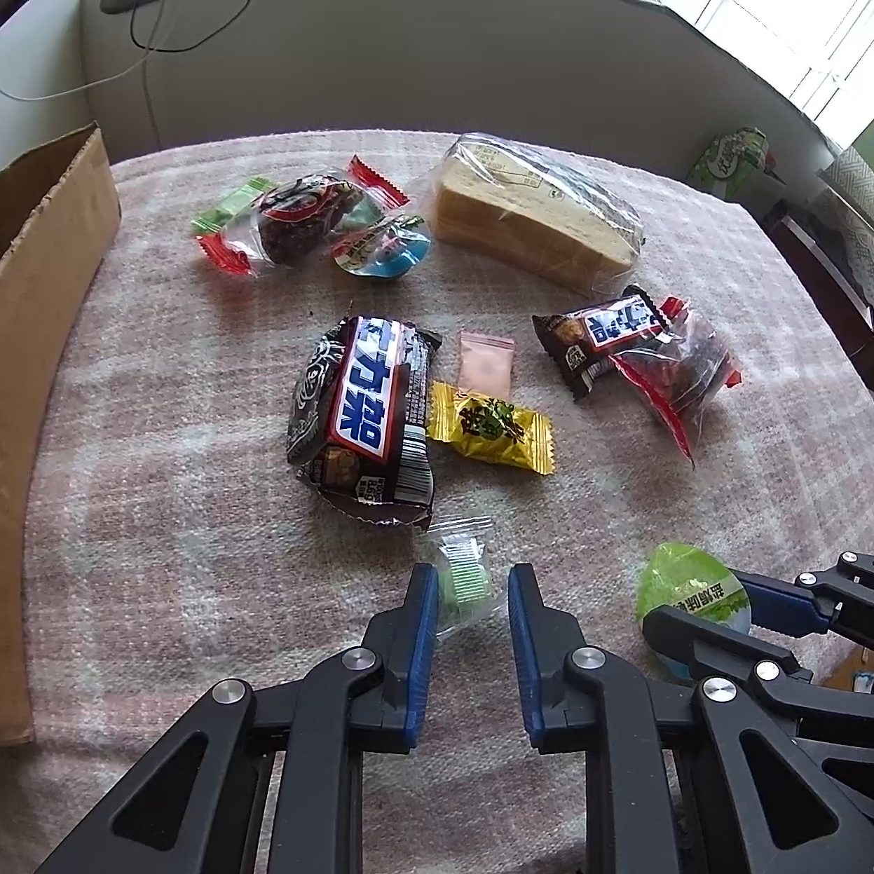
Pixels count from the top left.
What gripper opening do I need for the yellow candy at pixel 487,428 (inches)? Return JSON. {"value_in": 0.9}
